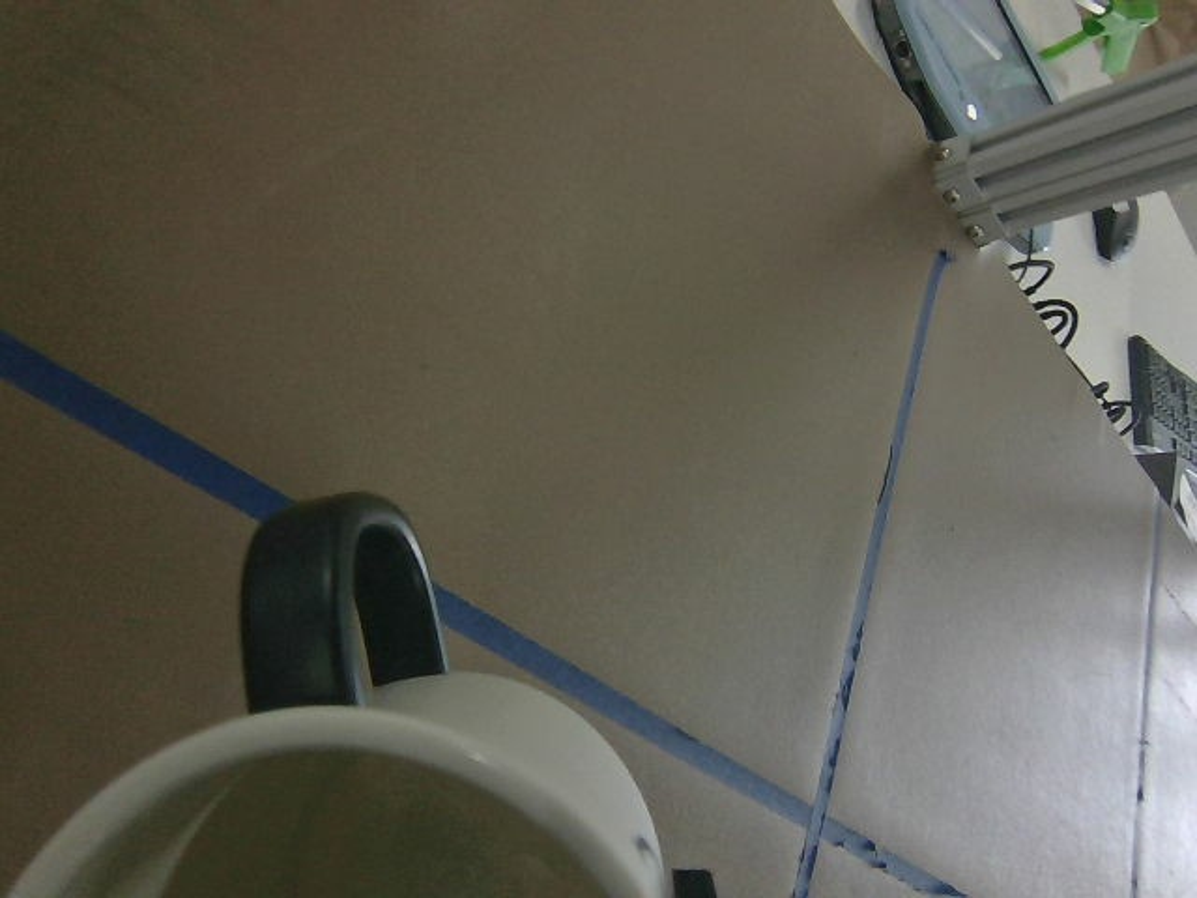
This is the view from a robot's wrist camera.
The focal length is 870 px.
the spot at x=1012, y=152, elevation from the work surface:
52 mm.
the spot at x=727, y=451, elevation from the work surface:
0 mm.
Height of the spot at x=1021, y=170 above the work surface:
52 mm.
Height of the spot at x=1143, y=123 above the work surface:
117 mm.
